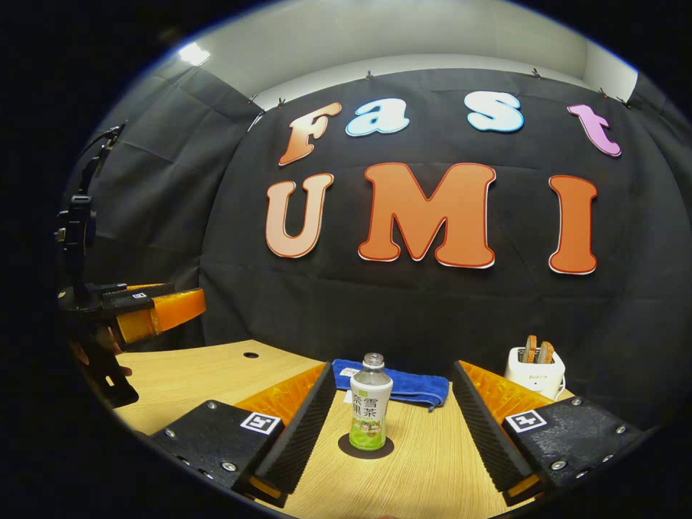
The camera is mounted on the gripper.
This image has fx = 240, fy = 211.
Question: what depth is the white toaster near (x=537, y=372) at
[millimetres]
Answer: Roughly 247 mm

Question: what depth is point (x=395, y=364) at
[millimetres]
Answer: Roughly 557 mm

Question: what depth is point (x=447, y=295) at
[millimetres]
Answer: Roughly 505 mm

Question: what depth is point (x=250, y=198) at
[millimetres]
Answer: Roughly 898 mm

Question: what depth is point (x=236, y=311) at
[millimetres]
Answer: Roughly 855 mm

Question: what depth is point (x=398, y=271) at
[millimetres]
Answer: Roughly 570 mm

